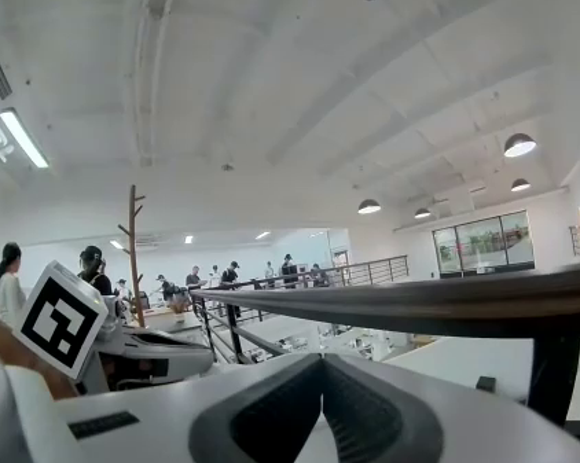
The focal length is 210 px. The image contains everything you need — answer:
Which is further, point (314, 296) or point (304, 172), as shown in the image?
point (304, 172)

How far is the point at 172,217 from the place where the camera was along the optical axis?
385.7 centimetres

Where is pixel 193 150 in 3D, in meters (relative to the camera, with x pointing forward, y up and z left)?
(3.753, 1.529, 1.840)

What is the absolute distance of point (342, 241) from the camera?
532.8cm

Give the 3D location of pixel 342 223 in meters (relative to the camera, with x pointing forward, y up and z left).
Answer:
(5.191, 0.227, -1.347)

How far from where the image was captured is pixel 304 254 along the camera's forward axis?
5330mm

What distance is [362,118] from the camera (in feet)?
11.48

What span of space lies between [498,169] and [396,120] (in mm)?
3360

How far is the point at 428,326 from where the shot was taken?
0.766 ft

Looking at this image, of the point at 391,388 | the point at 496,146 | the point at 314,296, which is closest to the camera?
the point at 391,388

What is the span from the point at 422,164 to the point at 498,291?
549.4cm

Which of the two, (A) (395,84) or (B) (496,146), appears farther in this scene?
(B) (496,146)

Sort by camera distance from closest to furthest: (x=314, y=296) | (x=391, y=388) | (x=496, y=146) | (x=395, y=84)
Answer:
(x=391, y=388), (x=314, y=296), (x=395, y=84), (x=496, y=146)

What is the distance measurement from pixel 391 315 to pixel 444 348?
1.79 metres

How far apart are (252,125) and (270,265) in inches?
122.36

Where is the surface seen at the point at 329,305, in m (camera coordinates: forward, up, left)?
(0.411, -0.156, -0.080)

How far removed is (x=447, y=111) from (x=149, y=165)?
562.1cm

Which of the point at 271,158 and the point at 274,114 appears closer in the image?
the point at 274,114

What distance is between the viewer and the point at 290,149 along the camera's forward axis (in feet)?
13.61

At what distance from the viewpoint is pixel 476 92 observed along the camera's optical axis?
226.1 centimetres

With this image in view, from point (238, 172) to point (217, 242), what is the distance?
1.71 metres

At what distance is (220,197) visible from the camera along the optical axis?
4227mm

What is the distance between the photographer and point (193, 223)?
13.167 ft
